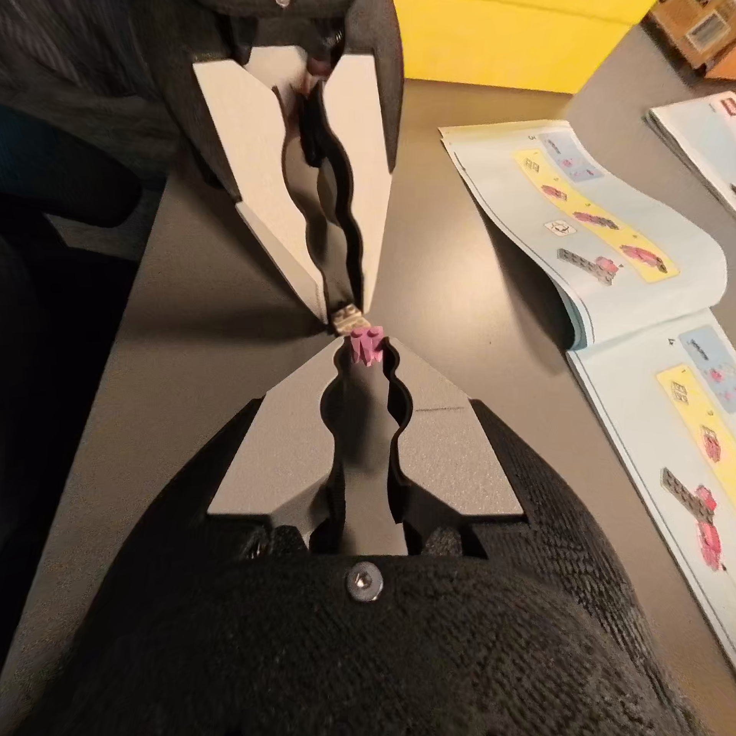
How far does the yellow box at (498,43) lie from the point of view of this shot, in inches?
9 inches, roughly.
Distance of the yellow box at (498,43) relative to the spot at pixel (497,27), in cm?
About 1 centimeter, straight-line.
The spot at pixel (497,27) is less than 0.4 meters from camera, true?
yes
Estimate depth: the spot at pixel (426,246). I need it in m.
0.19 meters.
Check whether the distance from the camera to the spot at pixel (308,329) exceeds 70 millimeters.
yes
